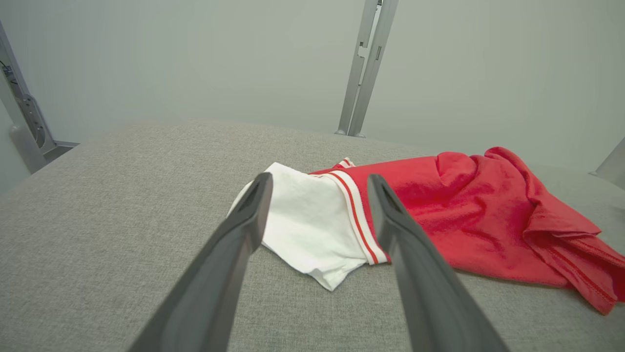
Of the point at (159, 113) and the sleeve at pixel (308, 224), the one in front from the camera's view is the sleeve at pixel (308, 224).
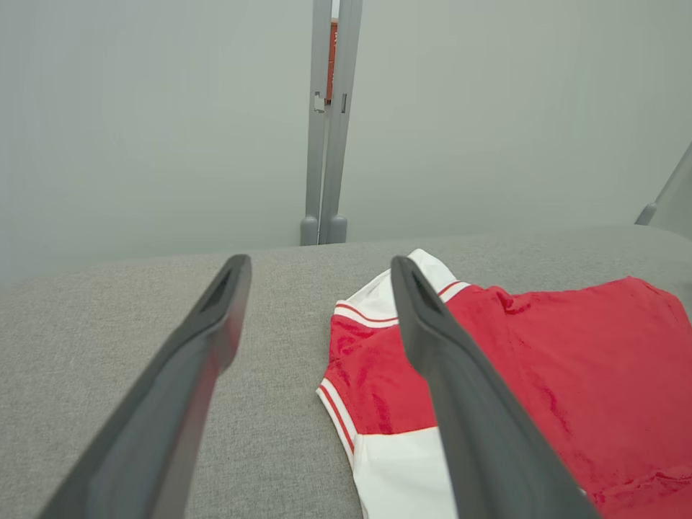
Of the point at (260, 86) and the garment at pixel (577, 388), the one in front from the camera's view is the garment at pixel (577, 388).
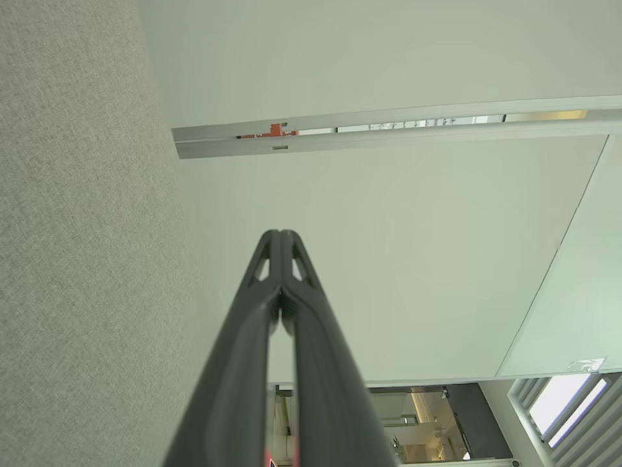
Of the point at (538, 37) and the point at (374, 315), the one in front from the camera's view is the point at (538, 37).
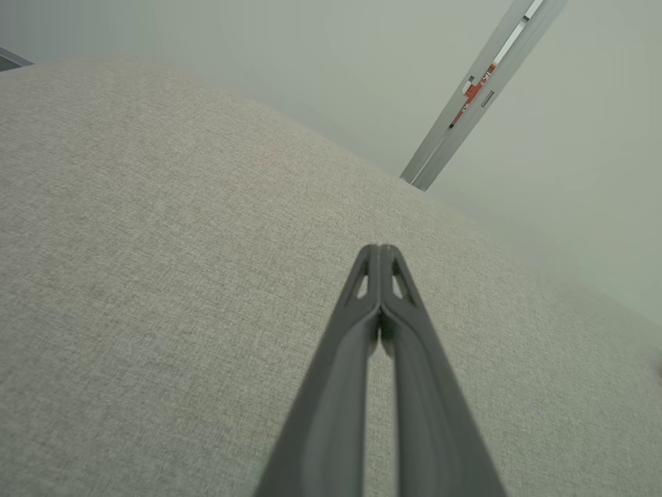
Of the point at (552, 165) and the point at (147, 446), the one in front from the camera's view is the point at (147, 446).
